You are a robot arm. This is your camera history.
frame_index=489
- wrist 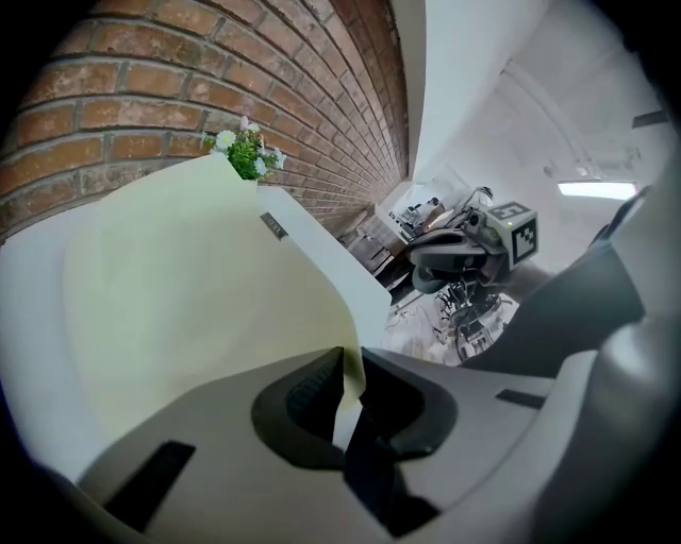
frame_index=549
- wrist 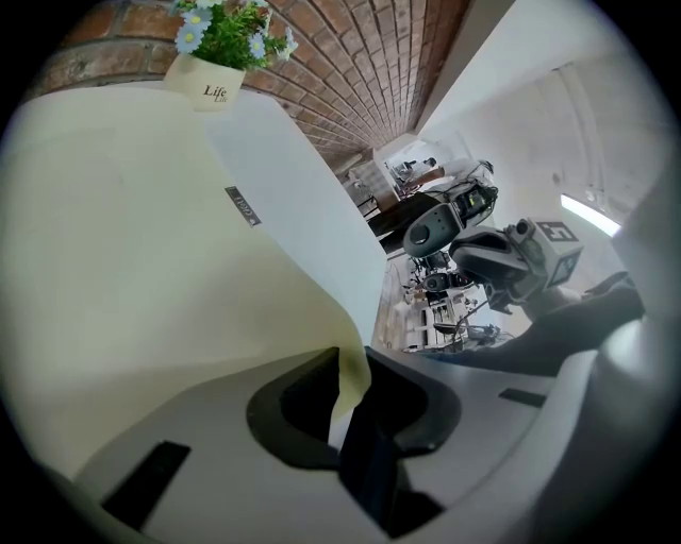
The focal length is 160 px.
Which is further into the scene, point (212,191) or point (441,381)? point (212,191)
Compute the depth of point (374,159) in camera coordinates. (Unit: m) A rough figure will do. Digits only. 1.1
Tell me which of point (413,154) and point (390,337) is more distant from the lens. point (413,154)
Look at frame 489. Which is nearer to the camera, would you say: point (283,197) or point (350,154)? point (283,197)
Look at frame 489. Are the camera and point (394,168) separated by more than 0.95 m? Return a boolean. true
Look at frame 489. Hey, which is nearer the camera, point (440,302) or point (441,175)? point (441,175)
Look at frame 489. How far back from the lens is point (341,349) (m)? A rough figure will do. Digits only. 0.1
